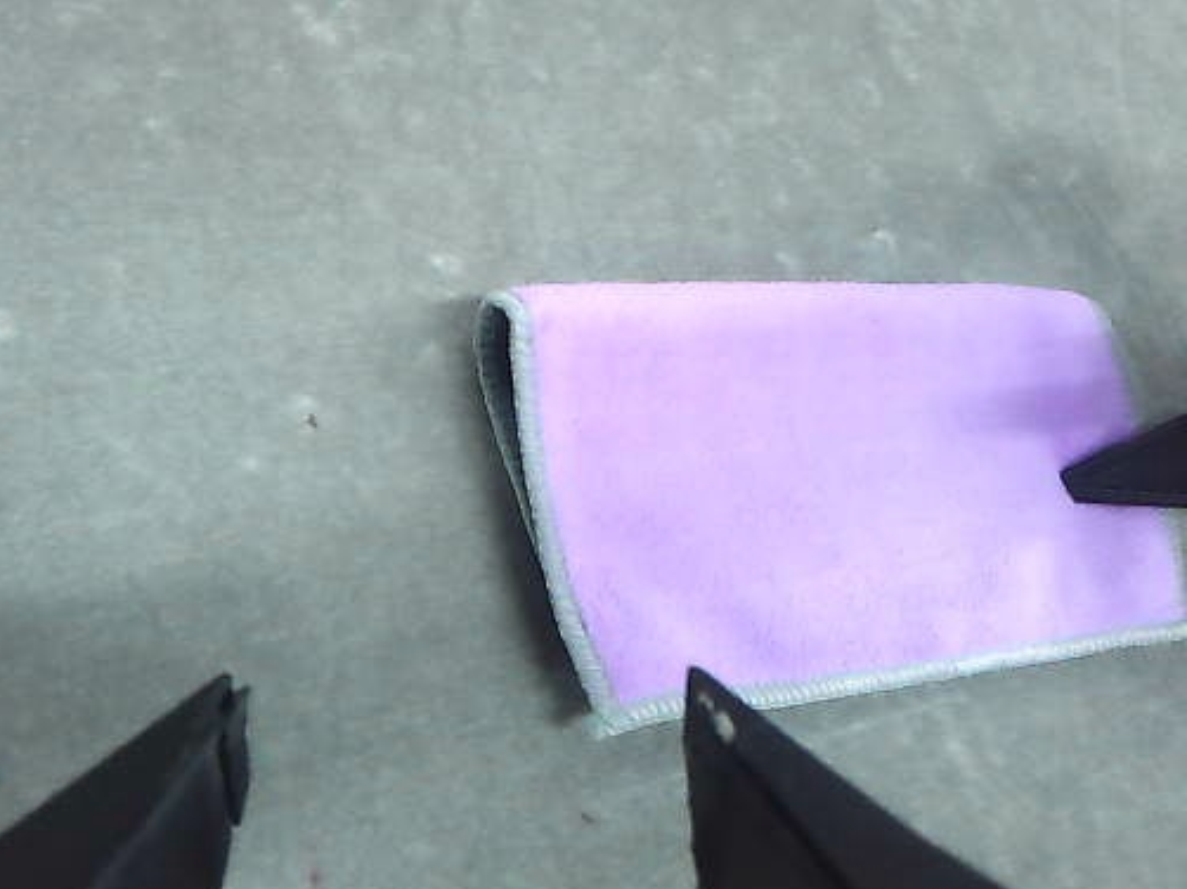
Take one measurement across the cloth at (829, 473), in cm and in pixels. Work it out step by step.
True size ≈ 12.5 cm
Edge pixels: (800, 284), (864, 688)
Size in pixels = sqrt((864 - 800)^2 + (688 - 284)^2) = 409 px
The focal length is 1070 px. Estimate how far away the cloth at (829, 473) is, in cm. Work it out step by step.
Distance from the camera = focal length * true size / size in pixels = 1070 * 12.5 / 409 = 32.7 cm
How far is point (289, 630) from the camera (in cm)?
26.4
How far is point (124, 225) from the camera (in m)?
0.296
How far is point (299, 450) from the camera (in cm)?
28.5
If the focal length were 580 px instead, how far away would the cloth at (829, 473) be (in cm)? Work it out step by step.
Distance from the camera = focal length * true size / size in pixels = 580 * 12.5 / 409 = 17.7 cm
